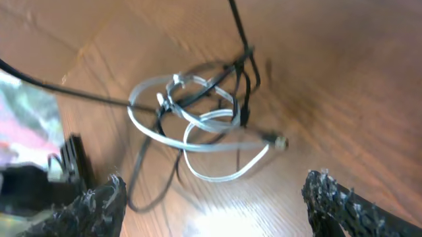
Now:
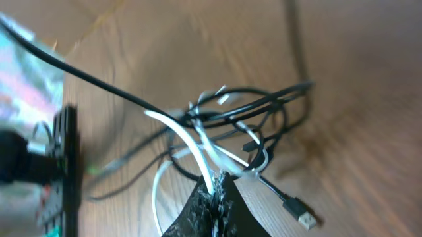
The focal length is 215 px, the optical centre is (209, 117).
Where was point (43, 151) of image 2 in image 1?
[59, 180]
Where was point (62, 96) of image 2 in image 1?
[60, 130]
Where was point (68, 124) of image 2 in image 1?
[76, 152]
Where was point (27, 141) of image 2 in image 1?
[46, 171]
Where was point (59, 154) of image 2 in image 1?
[75, 179]
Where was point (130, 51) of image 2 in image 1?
[119, 73]
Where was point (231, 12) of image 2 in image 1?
[203, 20]
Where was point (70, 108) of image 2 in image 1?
[74, 137]
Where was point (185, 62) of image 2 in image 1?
[173, 72]
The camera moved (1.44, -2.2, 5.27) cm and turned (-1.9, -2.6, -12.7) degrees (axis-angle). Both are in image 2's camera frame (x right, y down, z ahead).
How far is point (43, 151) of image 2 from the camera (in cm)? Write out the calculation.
Same point in image 1: (59, 180)
Lens distortion: small
Without the rotation = (59, 180) rotated by (1.9, 2.6, 12.7) degrees = (65, 139)
Disparity in x = 65 − 43 = 22 px
Pixels from centre = 65 − 209 = -144 px
Depth = (focal length × move right − pixels from centre × move ahead) ÷ disparity = (215 × 1.44 − (-144) × 5.27) ÷ 22 = (309.6 − (-758.88)) ÷ 22 = 1068.48 ÷ 22 = 48.6 cm
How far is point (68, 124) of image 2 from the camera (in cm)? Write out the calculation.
Same point in image 1: (76, 152)
Lens distortion: small
Without the rotation = (76, 152) rotated by (1.9, 2.6, 12.7) degrees = (86, 116)
Disparity in x = 86 − 68 = 18 px
Pixels from centre = 86 − 209 = -123 px
Depth = (focal length × move right − pixels from centre × move ahead) ÷ disparity = (215 × 1.44 − (-123) × 5.27) ÷ 18 = (309.6 − (-648.21)) ÷ 18 = 957.81 ÷ 18 = 53.2 cm
